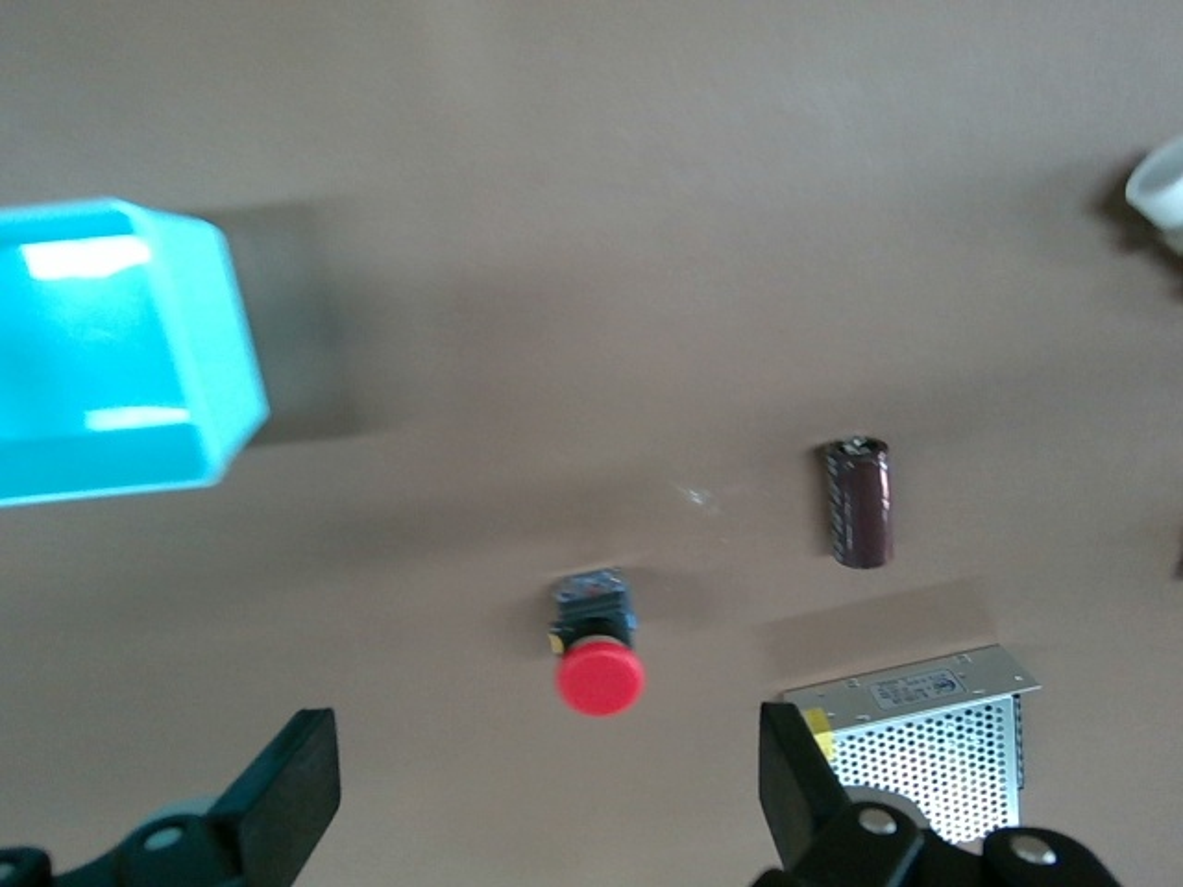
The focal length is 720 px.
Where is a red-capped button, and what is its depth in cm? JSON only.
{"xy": [601, 673], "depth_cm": 31.7}
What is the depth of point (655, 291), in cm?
33.6
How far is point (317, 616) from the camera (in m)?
0.383
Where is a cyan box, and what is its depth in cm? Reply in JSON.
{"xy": [130, 370], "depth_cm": 33.7}
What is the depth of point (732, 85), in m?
0.309
